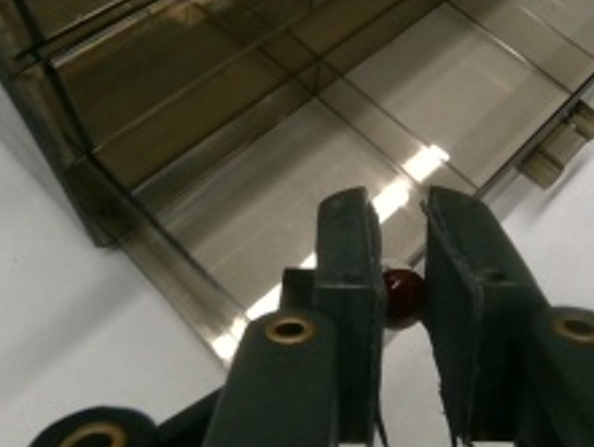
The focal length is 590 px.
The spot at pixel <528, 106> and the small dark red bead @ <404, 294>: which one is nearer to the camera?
I'd say the small dark red bead @ <404, 294>.
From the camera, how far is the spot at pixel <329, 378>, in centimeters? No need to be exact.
It's about 6 centimeters away.
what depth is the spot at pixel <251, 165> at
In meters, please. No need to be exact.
The camera is 0.18 meters from the spot at pixel <251, 165>.
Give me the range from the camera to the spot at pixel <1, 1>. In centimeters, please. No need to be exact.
I'd say 10 centimeters.
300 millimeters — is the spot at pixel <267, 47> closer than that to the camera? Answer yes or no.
Yes
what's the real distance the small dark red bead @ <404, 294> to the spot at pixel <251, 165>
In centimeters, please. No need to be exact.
approx 10 centimeters
